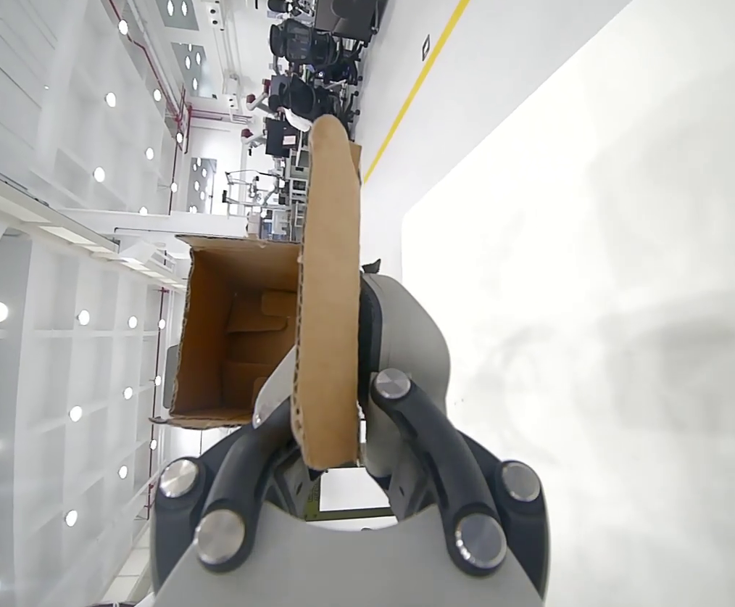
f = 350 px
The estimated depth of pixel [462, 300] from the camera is 49 cm.
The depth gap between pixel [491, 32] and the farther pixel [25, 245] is 231 cm.
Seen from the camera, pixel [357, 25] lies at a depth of 276 cm.
